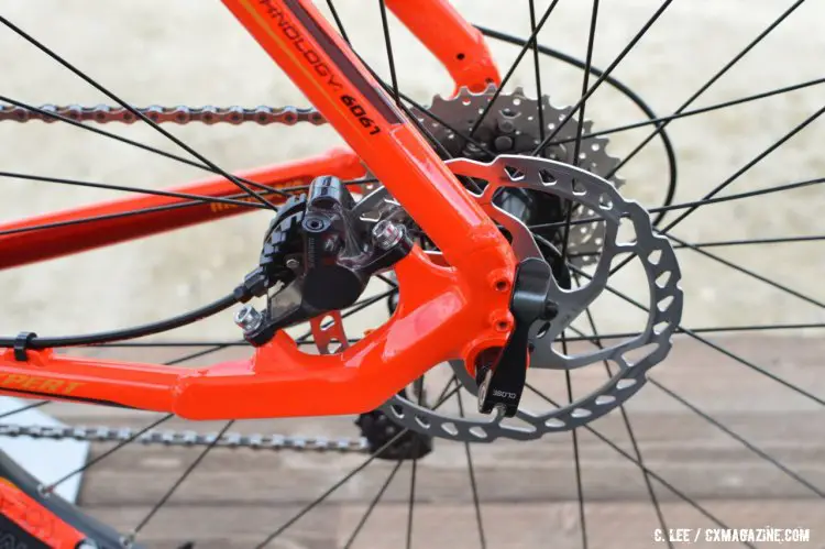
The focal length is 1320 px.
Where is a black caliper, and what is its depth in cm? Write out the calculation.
Location: (319, 257)
Edges: (244, 328), (361, 220)
Apparent span = sqrt((361 - 244)^2 + (328 - 220)^2) = 159 px
Actual span: about 7.2 cm
Depth = focal length * actual span / apparent span = 1320 * 7.2 / 159 = 59.8 cm
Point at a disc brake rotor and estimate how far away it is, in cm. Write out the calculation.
Location: (565, 298)
Edges: (524, 437), (594, 175)
Apparent span = sqrt((594 - 524)^2 + (437 - 175)^2) = 271 px
Actual span: about 13.1 cm
Depth = focal length * actual span / apparent span = 1320 * 13.1 / 271 = 63.8 cm
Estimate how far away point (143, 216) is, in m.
0.730
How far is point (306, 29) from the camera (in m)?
0.565
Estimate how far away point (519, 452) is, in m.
0.880
